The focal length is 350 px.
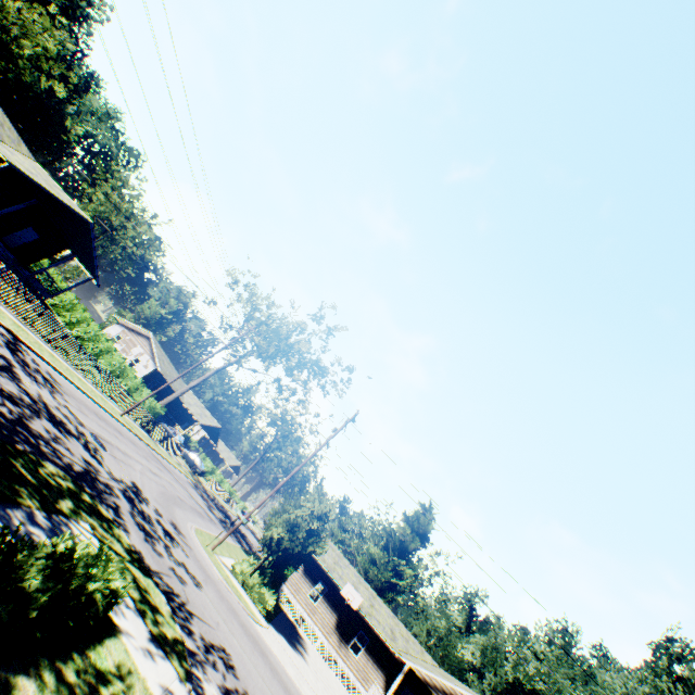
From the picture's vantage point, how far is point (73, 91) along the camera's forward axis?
59.2 m

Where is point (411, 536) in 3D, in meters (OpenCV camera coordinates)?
(7.88, 23.52, 43.12)

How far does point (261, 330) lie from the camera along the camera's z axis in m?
43.7

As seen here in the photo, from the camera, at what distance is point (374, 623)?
2877 centimetres

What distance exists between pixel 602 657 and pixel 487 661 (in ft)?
47.1

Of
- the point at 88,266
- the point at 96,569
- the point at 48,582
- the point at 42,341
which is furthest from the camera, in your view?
the point at 88,266

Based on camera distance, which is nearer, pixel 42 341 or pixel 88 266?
pixel 42 341

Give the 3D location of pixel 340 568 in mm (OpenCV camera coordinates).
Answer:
(-669, 20946, 32938)

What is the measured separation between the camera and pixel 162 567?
1101 cm

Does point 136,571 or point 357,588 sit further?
point 357,588

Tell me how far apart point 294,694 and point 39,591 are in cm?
1443

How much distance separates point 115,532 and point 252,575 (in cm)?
1336

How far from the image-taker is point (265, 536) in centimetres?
2053

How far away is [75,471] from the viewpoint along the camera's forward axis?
33.4 ft

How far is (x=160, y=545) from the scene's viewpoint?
12289 mm

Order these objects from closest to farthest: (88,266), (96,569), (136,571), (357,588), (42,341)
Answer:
(96,569)
(136,571)
(42,341)
(88,266)
(357,588)

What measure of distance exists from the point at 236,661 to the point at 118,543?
5.56 meters

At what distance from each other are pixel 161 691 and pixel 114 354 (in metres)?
34.3

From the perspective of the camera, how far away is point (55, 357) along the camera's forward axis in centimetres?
1894

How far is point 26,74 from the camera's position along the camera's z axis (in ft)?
146

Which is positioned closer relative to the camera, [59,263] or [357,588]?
[59,263]

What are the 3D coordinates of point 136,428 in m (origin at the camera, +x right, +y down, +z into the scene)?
(-16.45, 6.30, 27.06)

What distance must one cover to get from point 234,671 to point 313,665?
16979mm
